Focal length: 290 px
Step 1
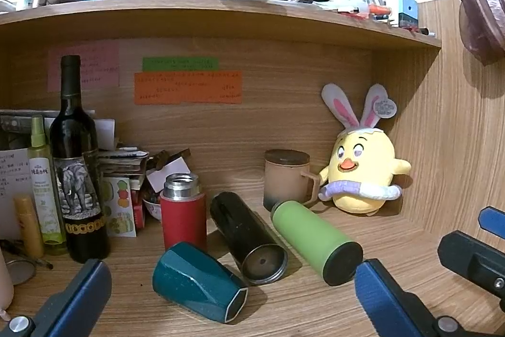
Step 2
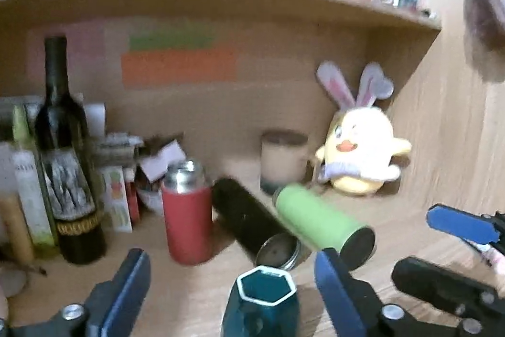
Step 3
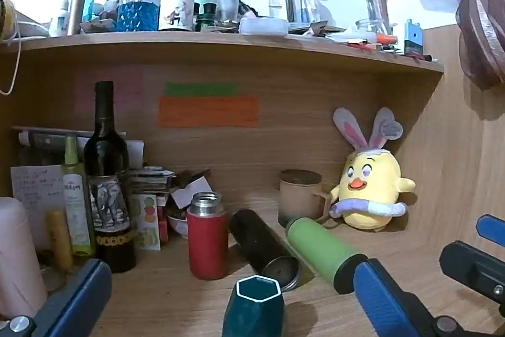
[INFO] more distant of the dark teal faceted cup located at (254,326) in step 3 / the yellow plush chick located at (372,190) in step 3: the yellow plush chick
